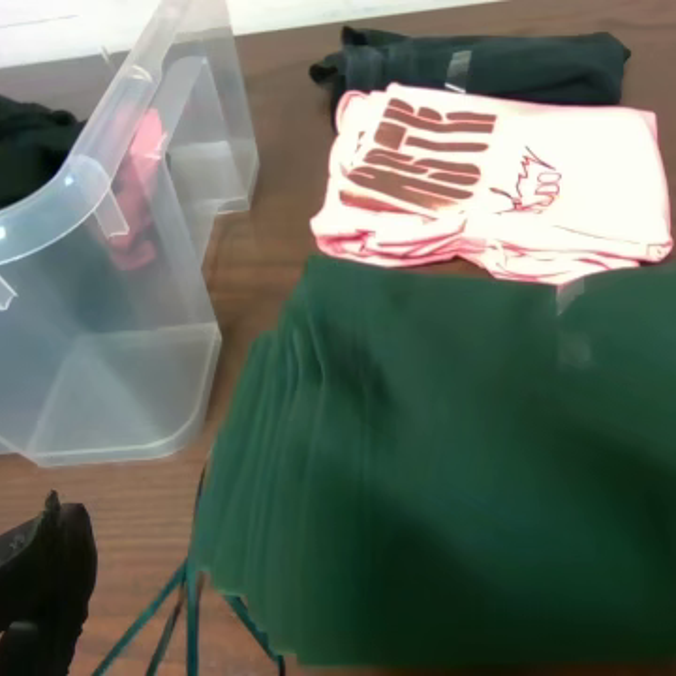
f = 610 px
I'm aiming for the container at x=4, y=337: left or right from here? left
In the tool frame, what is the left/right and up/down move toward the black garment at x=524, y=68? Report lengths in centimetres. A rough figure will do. 8 centimetres to the right; 7 centimetres up
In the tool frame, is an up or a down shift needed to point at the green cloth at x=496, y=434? down
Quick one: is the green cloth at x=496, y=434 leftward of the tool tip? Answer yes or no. no
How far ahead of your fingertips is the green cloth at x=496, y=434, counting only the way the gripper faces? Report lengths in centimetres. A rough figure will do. approx. 11 centimetres
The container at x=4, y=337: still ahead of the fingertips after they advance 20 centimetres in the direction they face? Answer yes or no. no
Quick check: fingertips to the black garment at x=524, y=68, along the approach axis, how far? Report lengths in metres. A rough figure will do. approx. 0.35 metres
